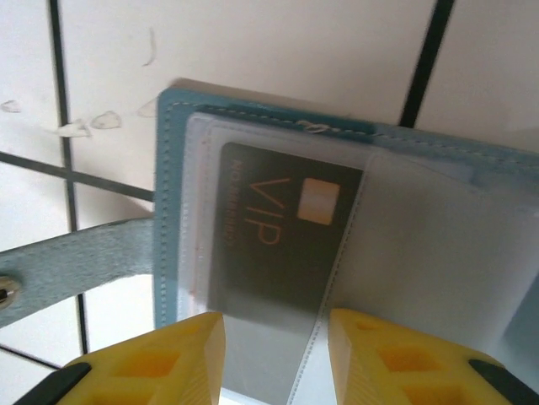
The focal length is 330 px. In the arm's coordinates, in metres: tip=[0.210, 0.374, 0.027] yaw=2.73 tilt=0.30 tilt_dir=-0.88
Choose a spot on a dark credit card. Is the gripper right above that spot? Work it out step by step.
Dark credit card: at (269, 236)
Going straight down, the gripper lands at: (281, 317)
Gap right in the picture ≈ -0.003 m
Gap up in the picture ≈ 0.026 m
Picture right, in the arm's axes = (cos(yaw), sin(yaw)) = (cos(2.73), sin(2.73)) = (-0.916, 0.400)
Picture up, in the arm's axes = (-sin(yaw), cos(yaw)) = (-0.400, -0.916)
Move = gap right * picture right + gap up * picture up = -0.003 * (-0.916, 0.400) + 0.026 * (-0.400, -0.916) = (-0.008, -0.025) m
Target = tip + move = (0.210, 0.374) + (-0.008, -0.025) = (0.202, 0.349) m
Distance to move = sqrt((-0.008)^2 + (-0.025)^2) = 0.026 m
Lined up (within 0.02 m)? 0.026 >= 0.02, so no
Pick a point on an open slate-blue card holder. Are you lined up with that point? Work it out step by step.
Open slate-blue card holder: at (168, 169)
Going straight down, the gripper lands at: (281, 317)
Gap right in the picture ≈ -0.034 m
Gap up in the picture ≈ 0.042 m
Picture right, in the arm's axes = (cos(yaw), sin(yaw)) = (cos(2.73), sin(2.73)) = (-0.916, 0.400)
Picture up, in the arm's axes = (-sin(yaw), cos(yaw)) = (-0.400, -0.916)
Move = gap right * picture right + gap up * picture up = -0.034 * (-0.916, 0.400) + 0.042 * (-0.400, -0.916) = (0.014, -0.052) m
Target = tip + move = (0.210, 0.374) + (0.014, -0.052) = (0.224, 0.322) m
Distance to move = sqrt(0.014^2 + (-0.052)^2) = 0.054 m
Lined up (within 0.02 m)? 0.054 >= 0.02, so no
